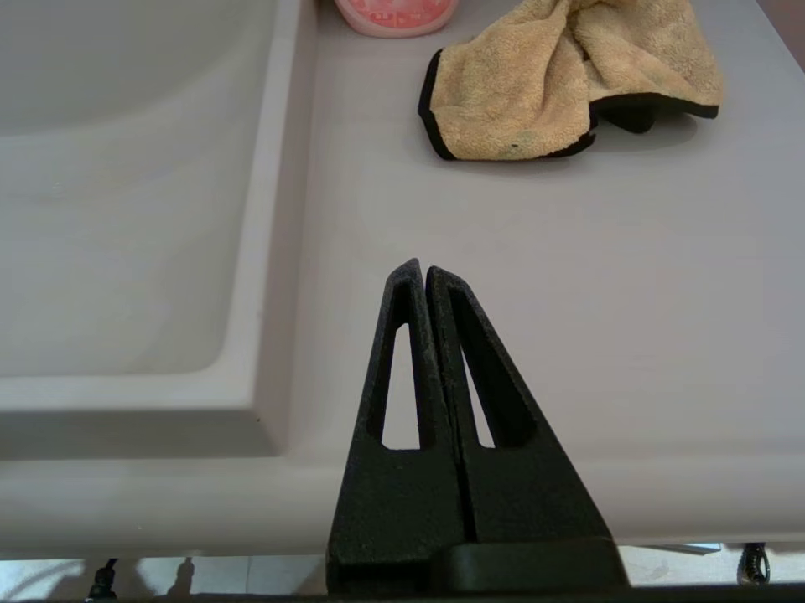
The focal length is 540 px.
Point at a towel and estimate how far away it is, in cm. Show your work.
Pixel: (563, 80)
Edge pixels: (421, 89), (716, 63)
Span in the image = √((716 - 421)² + (89 - 63)²) = 296 px
Actual span ≈ 18.1 cm
Distance from the camera = focal length · actual span / span in the image = 540 · 18.1 / 296 = 33.0 cm
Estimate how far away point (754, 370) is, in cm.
25.6
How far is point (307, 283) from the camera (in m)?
0.29
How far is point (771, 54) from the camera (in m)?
0.39
